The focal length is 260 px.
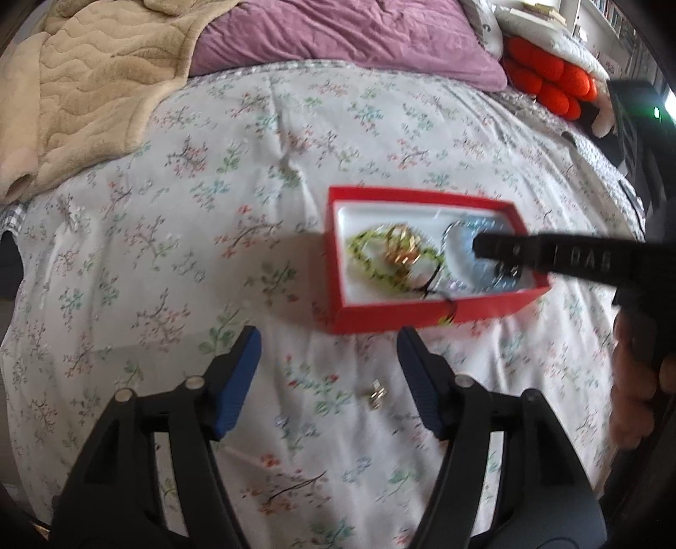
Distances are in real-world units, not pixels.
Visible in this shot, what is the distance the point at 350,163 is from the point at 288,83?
6.76 inches

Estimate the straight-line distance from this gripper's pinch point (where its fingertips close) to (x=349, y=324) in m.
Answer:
0.035

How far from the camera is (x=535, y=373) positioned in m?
0.163

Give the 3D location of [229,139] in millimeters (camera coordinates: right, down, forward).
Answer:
(-114, -146, 263)

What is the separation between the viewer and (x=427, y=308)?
0.489 feet

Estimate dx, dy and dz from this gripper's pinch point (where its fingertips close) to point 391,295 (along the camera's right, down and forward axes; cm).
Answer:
(4.1, -1.6, 3.1)

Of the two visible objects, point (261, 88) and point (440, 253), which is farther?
point (261, 88)

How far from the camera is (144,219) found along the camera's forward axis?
0.218 metres

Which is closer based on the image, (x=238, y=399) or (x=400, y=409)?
(x=238, y=399)

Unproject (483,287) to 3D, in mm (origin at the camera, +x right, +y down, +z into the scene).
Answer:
(117, 17, 170)

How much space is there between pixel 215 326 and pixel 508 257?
0.200m

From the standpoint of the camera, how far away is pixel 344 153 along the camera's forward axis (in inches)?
10.78

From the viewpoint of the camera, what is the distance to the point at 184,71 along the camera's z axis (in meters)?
0.337

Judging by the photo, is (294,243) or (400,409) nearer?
(400,409)

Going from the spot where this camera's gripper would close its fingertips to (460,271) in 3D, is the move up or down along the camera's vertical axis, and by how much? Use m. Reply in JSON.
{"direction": "up", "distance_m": 0.030}

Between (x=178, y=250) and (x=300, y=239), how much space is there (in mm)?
109

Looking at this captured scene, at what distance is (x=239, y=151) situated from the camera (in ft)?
0.873

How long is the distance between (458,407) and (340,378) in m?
0.112

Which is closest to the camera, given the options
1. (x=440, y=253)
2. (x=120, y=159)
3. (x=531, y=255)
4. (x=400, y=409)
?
(x=531, y=255)

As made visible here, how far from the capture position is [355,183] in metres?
0.259

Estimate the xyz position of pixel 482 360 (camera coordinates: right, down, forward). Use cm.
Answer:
(12.6, 7.7, 17.3)

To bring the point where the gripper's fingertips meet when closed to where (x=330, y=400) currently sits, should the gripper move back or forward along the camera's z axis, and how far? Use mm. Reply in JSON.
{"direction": "forward", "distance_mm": 27}

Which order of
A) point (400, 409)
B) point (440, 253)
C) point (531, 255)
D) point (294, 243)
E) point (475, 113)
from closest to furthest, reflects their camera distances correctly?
1. point (531, 255)
2. point (400, 409)
3. point (440, 253)
4. point (294, 243)
5. point (475, 113)

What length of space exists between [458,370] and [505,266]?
0.288 ft

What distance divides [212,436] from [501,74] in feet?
2.914

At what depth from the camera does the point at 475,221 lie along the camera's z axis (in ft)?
0.649

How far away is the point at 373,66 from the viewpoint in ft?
1.408
